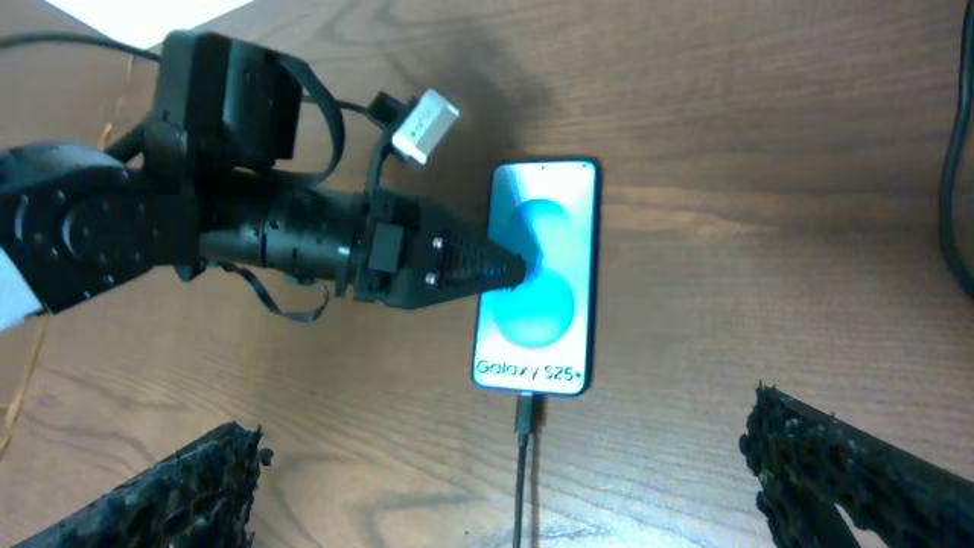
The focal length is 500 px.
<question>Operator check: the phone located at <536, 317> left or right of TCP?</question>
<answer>Right.</answer>
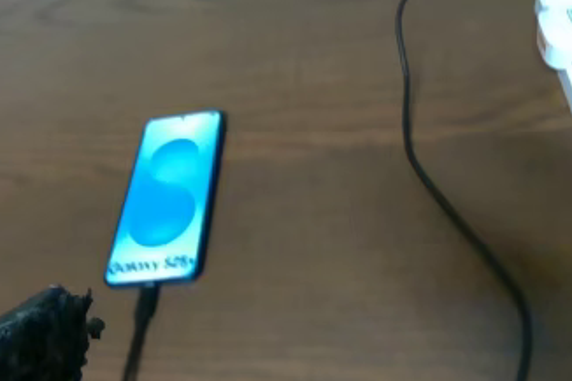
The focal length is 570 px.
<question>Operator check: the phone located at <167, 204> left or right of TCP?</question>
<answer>Left.</answer>
